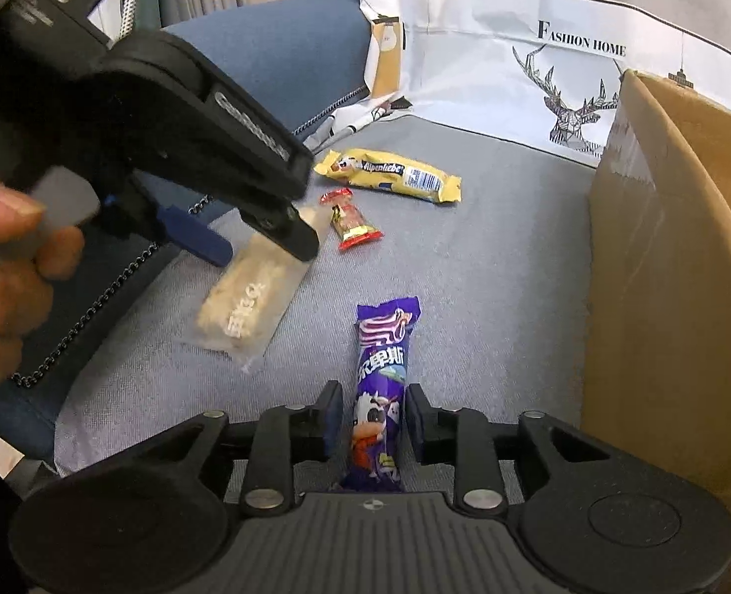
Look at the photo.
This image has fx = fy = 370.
(1) How far is the point at (280,467) away from the purple foil snack bar at pixel (381,394)? Roughly is fine.
Solution: Roughly 7 centimetres in a straight line.
(2) Along the viewing direction, how far away is the point at (280,467)? Roughly is fine.
Solution: Roughly 7 centimetres from the viewpoint.
(3) Report the depth value at the purple foil snack bar at pixel (381,394). Roughly is fine.
Solution: Its depth is about 14 centimetres.
(4) Is it the case that the blue-grey fabric sofa at pixel (478,269) is closer to the camera than the point at (126,418)? Write 1 for yes and 0 for no.
Solution: 0
(5) In terms of depth, which comes first from the camera: the point at (90,289) or the point at (624,332)?
Solution: The point at (624,332) is nearer.
(6) Which object has the greater depth, the point at (113,106) or the point at (532,307)?
Solution: The point at (532,307), I'd say.
(7) Need depth of the point at (550,155) from the camera. Roughly is fine.
Solution: Somewhere near 34 centimetres.
